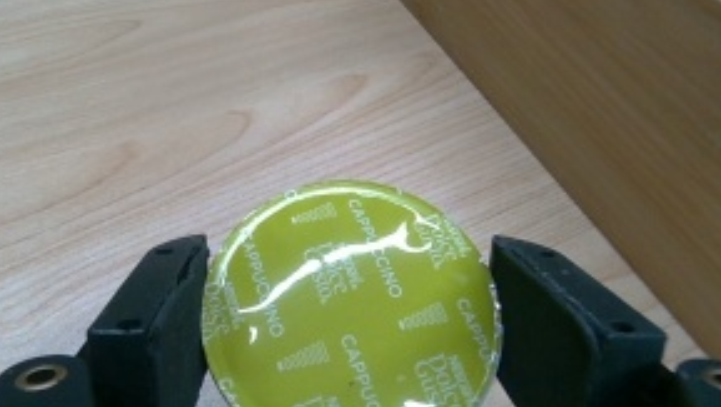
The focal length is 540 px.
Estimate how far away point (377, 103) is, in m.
0.204
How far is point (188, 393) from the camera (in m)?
0.081
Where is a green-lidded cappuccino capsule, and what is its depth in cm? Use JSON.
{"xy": [350, 313], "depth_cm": 8.4}
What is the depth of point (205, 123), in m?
0.191
